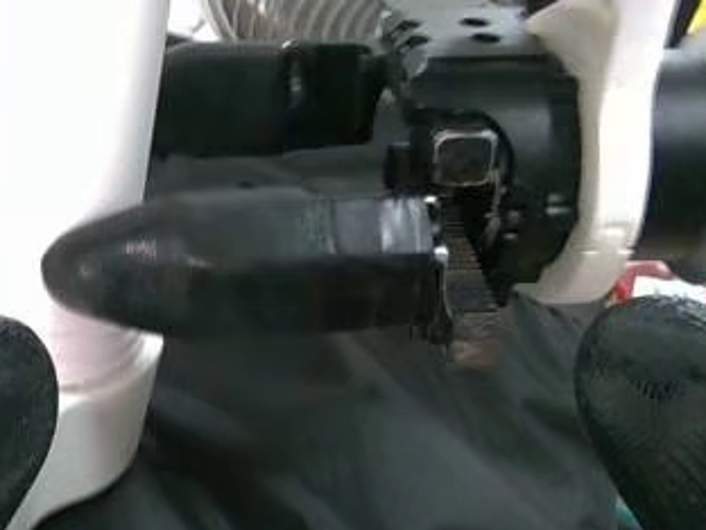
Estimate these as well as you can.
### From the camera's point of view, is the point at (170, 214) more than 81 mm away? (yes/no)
Yes.

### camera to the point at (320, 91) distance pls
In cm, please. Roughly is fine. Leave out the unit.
21

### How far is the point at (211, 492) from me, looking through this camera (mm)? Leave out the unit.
211

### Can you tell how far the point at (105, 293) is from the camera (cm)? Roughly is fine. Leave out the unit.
15

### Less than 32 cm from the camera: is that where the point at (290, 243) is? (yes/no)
Yes.

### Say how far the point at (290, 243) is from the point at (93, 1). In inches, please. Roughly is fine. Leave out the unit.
2

